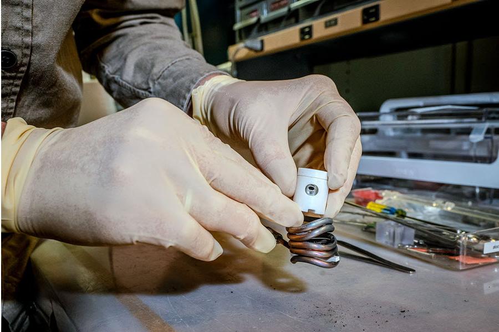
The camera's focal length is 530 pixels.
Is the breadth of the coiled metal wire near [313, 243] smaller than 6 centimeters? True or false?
True
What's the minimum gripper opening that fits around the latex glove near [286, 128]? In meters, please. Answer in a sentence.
The latex glove near [286, 128] measures 0.087 meters across.
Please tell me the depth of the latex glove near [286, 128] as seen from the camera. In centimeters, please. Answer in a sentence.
The estimated depth of the latex glove near [286, 128] from the camera is 41.1 centimeters.
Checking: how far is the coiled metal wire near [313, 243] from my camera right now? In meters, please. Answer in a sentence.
From where the picture was taken, the coiled metal wire near [313, 243] is about 0.353 meters away.
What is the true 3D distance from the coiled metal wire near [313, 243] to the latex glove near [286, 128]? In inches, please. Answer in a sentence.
Between the coiled metal wire near [313, 243] and the latex glove near [286, 128], the distance is 4.0 inches.
